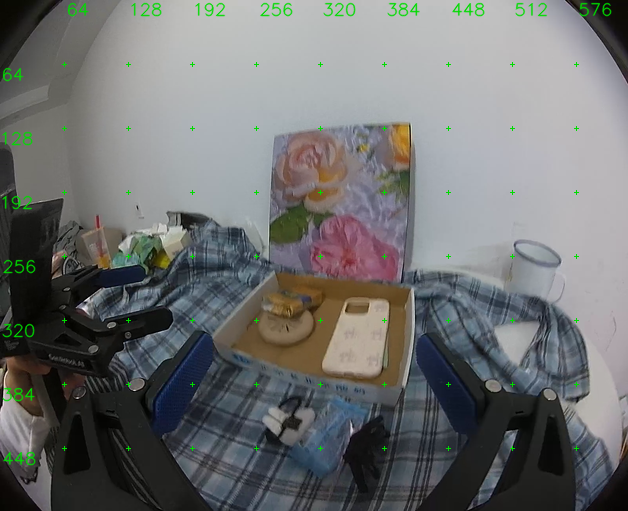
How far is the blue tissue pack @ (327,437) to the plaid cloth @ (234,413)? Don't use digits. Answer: twelve centimetres
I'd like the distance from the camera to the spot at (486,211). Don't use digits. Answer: forty centimetres
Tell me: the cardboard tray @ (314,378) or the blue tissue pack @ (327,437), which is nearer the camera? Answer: the blue tissue pack
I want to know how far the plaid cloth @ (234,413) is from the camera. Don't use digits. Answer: twenty-two centimetres
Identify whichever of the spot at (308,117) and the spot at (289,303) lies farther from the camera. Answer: the spot at (308,117)
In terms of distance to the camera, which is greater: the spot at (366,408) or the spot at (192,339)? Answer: the spot at (366,408)
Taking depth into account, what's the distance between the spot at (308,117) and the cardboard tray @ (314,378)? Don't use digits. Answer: fifty centimetres
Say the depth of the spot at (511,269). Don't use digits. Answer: thirty-four centimetres
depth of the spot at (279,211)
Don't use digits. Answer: fifty-two centimetres
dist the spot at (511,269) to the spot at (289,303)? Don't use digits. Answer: forty centimetres
